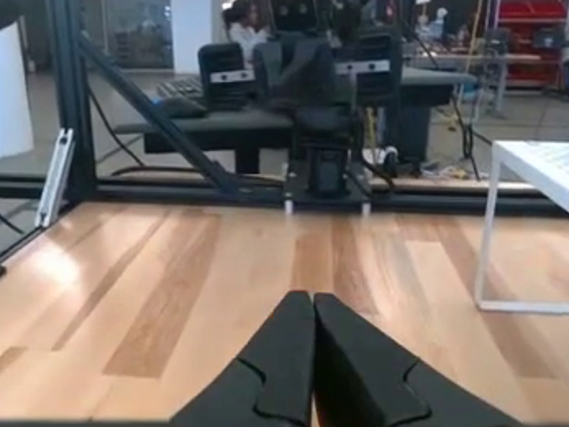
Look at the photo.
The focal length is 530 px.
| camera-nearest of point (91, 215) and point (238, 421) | point (238, 421) |
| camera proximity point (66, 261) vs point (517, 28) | point (66, 261) |
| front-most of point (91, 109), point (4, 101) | point (91, 109) |
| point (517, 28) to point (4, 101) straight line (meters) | 3.812 |
